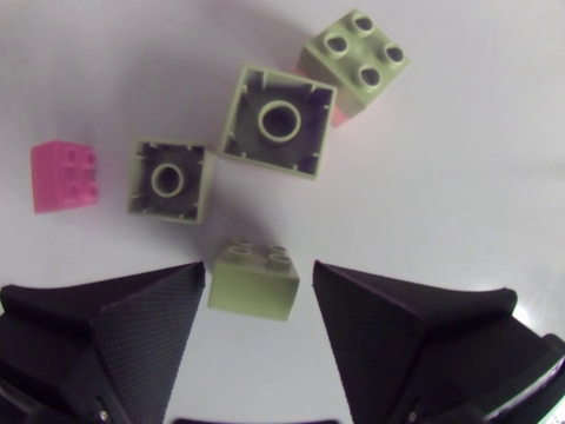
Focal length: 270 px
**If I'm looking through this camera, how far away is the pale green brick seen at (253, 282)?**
Approximately 9.4 cm.

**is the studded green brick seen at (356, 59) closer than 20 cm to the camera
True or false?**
True.

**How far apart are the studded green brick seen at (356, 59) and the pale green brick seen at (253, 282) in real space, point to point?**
Approximately 8.8 cm.

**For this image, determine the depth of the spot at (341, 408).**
Approximately 14.2 cm.

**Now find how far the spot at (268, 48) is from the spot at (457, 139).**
Approximately 11.7 cm.

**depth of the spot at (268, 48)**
Approximately 11.5 cm.

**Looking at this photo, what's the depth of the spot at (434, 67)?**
Approximately 12.3 cm.

